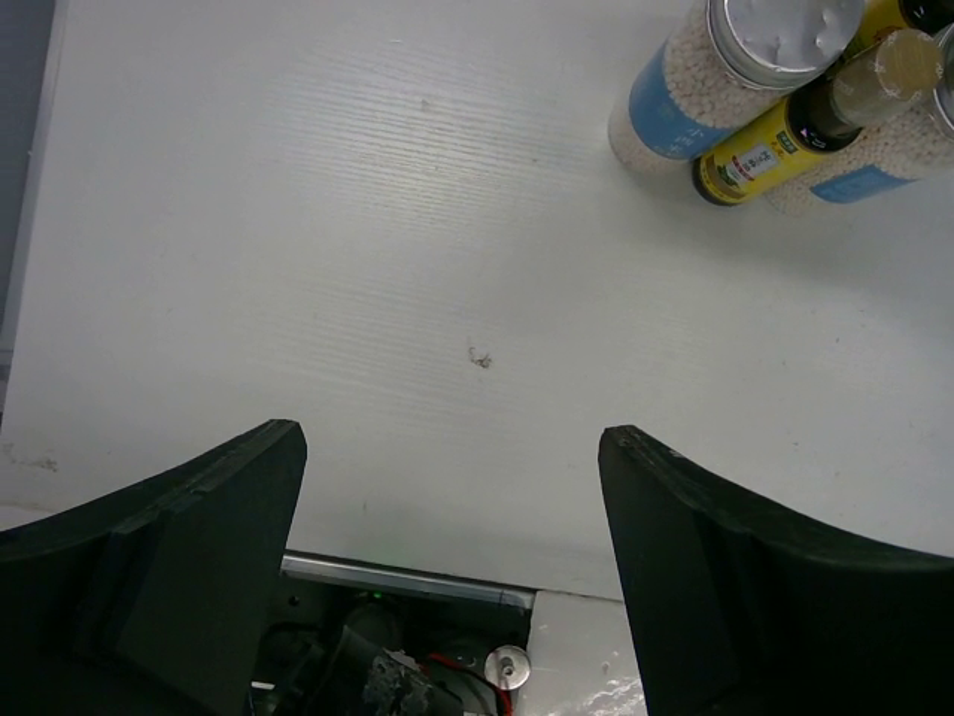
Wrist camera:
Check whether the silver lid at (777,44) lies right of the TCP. yes
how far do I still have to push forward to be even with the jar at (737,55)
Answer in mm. approx. 148 millimetres
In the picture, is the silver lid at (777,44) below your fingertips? no
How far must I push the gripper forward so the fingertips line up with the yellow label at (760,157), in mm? approx. 185 millimetres
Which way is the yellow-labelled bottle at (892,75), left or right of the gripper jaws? right
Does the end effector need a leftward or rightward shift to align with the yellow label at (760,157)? right
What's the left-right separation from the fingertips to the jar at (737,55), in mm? 105 millimetres to the right
